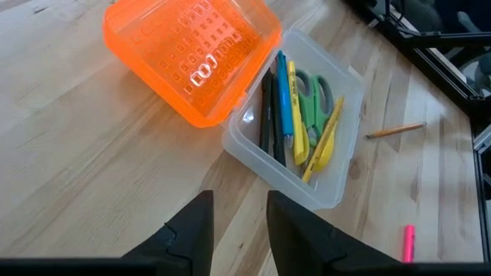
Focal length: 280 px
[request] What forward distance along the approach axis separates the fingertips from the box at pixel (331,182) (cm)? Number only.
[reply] 17.9
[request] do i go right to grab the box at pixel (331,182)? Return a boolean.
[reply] true
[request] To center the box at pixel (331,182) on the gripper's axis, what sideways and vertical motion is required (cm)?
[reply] right 11.2 and down 7.3
